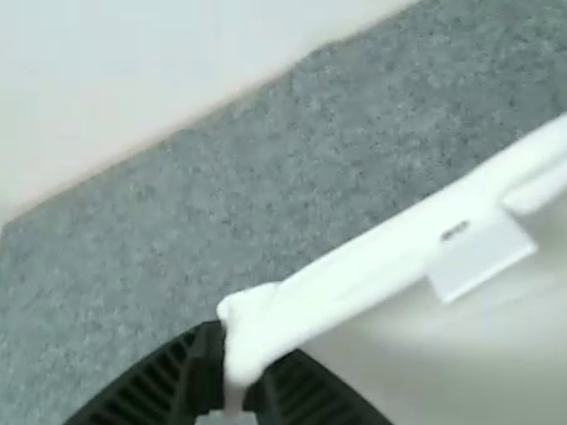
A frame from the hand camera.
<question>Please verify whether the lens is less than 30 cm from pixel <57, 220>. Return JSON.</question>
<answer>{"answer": false}</answer>
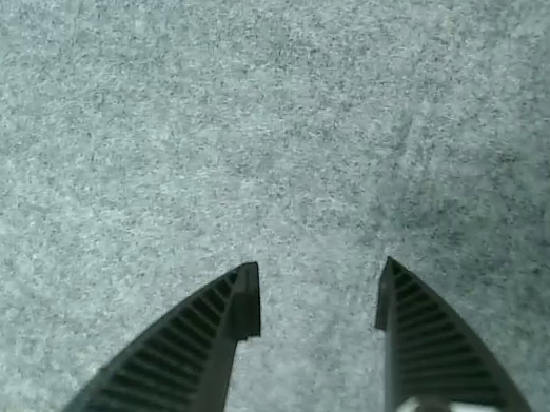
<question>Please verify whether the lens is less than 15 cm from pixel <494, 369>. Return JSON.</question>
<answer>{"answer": true}</answer>
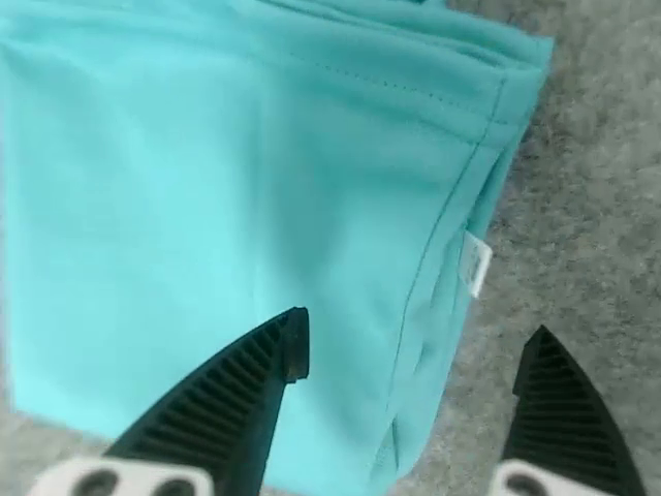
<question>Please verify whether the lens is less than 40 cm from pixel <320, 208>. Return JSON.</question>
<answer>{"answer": true}</answer>
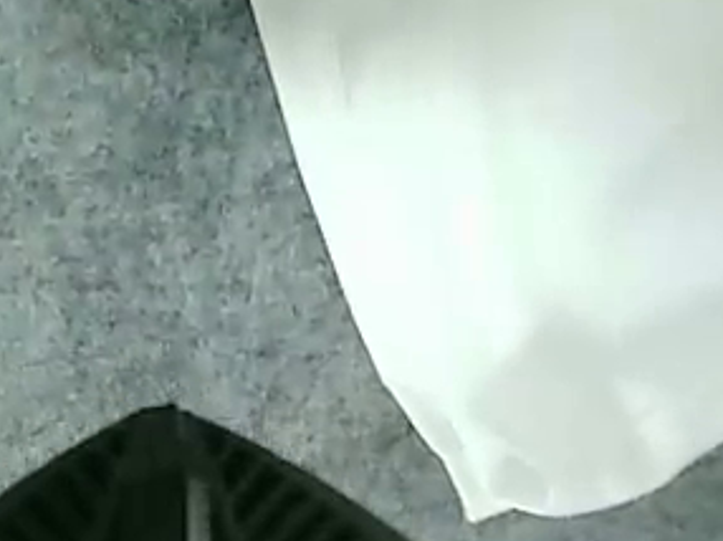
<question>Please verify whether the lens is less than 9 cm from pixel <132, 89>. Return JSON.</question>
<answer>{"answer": false}</answer>
